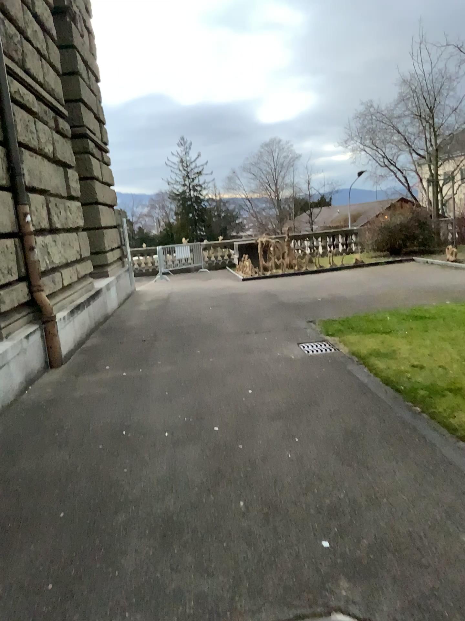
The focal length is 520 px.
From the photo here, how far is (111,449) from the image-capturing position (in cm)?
371

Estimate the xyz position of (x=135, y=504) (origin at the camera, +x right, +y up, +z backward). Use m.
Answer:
(-0.55, -1.14, -2.94)

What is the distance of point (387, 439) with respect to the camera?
11.7 ft

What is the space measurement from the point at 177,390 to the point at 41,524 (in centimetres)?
226

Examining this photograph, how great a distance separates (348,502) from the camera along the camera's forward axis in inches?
111

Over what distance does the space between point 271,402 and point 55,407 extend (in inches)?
76.7

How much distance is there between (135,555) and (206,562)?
0.35 meters

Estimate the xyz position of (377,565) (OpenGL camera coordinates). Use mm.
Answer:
(651, -1161, -2293)

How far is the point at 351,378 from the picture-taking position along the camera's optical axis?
4.97m

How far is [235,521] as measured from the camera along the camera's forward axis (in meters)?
2.72

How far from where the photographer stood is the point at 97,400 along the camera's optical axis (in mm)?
4805

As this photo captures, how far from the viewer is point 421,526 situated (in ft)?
8.38

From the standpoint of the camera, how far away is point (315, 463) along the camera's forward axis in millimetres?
3311

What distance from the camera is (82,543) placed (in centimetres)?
259

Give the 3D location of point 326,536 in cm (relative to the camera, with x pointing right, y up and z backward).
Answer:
(47, -114, -253)

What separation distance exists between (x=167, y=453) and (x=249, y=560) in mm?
1320
